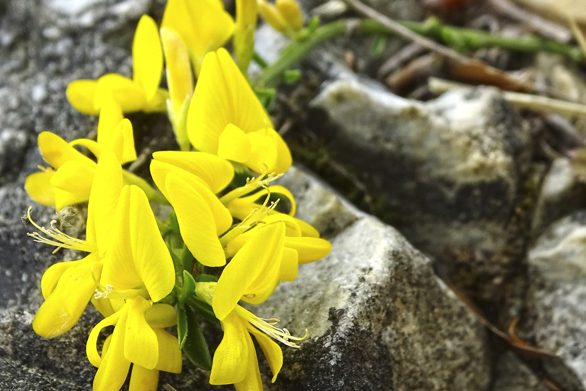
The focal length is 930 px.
Question: In this image, which is closer: the green stem at 298,52 or the yellow flower at 87,269? Reply in plain English.
Answer: Of the two, the green stem at 298,52 and the yellow flower at 87,269, the one nearest the camera is the yellow flower.

Question: In this image, which is closer: the yellow petal at 149,248 or the gray rock at 432,161? Reply in plain English.
Answer: Of the two, the yellow petal at 149,248 and the gray rock at 432,161, the one nearest the camera is the yellow petal.

Question: In this image, which is closer: the point at 69,55 or the flower cluster? Reply in plain English.
Answer: Of the two, the point at 69,55 and the flower cluster, the one nearest the camera is the flower cluster.

Question: In this image, which is closer: the point at 100,276 or the point at 41,36? Reply in plain English.
Answer: Of the two, the point at 100,276 and the point at 41,36, the one nearest the camera is the point at 100,276.

Question: Can you tell if the point at 557,12 is more than 10 cm away from the camera?
Answer: Yes.

